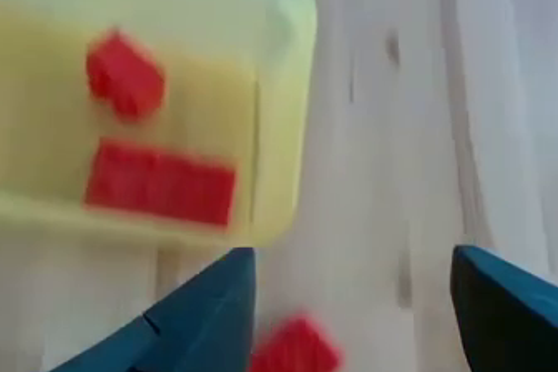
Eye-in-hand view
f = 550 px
Aiming the tool tip at the yellow tray located at (283, 42) without moving forward requires 2.7 cm left and 2.7 cm up.
The gripper's remaining advance to be level with the yellow tray located at (283, 42) is 17.8 cm.
